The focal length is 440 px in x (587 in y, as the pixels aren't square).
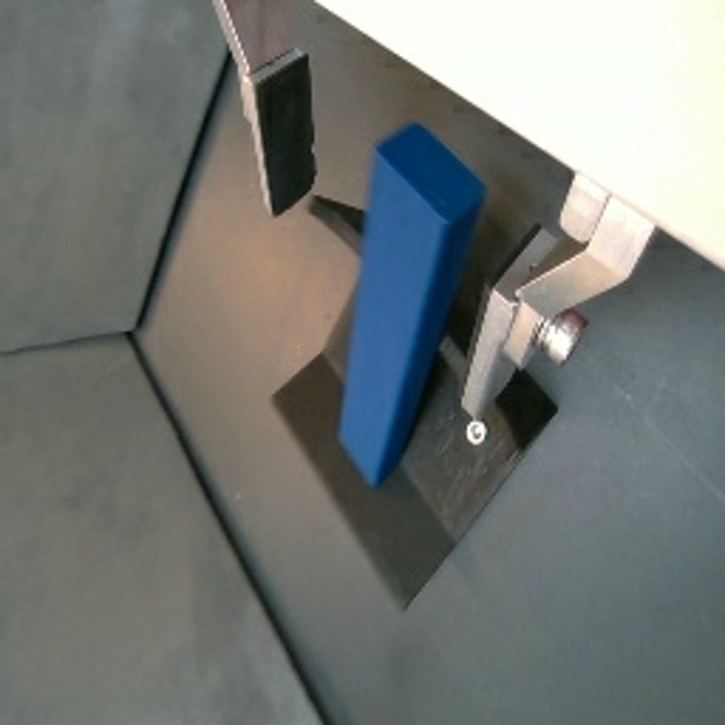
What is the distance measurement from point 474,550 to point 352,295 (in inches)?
5.17

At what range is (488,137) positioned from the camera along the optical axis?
22.7 cm

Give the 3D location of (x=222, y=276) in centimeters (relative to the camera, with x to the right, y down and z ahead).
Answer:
(-10.3, -5.1, 34.5)

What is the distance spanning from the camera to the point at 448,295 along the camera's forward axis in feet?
0.524

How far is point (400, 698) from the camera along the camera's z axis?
276mm

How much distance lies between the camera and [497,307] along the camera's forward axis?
4.37 inches

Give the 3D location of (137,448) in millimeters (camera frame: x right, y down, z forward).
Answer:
(-185, 55, 375)

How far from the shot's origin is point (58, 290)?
15.32 inches

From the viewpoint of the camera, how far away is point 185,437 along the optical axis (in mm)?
384

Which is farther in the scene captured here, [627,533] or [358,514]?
[358,514]

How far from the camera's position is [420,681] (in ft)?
0.879

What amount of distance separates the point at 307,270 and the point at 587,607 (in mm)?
216

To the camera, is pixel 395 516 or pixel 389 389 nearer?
pixel 389 389

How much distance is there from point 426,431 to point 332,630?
0.443 feet

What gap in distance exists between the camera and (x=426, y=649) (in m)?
0.264

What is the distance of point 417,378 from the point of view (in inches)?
7.37

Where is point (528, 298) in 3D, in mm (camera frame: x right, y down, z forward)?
(42, -11, 106)

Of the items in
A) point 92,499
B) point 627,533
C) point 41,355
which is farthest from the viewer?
point 41,355

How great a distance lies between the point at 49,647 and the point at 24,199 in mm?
263

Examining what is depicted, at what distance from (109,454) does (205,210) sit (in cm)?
17.6

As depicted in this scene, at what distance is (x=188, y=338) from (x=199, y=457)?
0.076 metres

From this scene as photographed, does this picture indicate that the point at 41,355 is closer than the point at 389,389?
No

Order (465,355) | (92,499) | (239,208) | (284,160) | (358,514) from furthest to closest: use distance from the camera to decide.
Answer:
(92,499) > (239,208) > (358,514) > (465,355) > (284,160)
